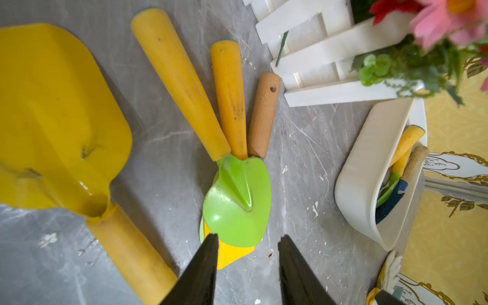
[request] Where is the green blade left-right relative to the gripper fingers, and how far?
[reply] left by 0.2 inches
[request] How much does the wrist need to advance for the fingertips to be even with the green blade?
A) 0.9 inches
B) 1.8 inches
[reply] B
